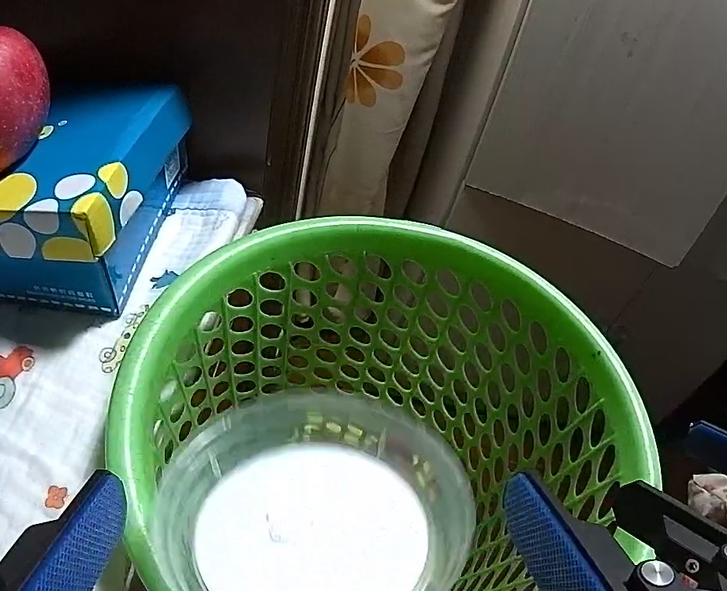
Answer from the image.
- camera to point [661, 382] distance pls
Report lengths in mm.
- 866 millimetres
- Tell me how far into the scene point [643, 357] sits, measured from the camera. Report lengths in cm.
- 81.9 centimetres
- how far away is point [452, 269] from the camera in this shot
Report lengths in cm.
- 30.5 centimetres
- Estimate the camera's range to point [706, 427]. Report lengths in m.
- 0.181 metres
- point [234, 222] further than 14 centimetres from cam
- yes
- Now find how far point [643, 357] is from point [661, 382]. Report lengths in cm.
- 11.5 centimetres
